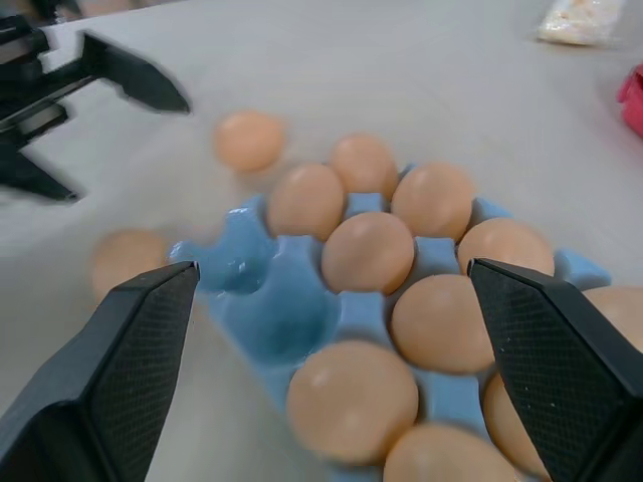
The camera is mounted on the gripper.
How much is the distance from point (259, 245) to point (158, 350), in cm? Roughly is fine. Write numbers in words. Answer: thirteen centimetres
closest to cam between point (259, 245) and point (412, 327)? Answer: point (412, 327)
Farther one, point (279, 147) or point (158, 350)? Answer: point (279, 147)
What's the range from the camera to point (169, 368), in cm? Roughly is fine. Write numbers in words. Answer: eight centimetres
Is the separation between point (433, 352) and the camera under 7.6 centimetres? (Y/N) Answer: N
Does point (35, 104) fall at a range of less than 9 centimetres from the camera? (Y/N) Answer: N
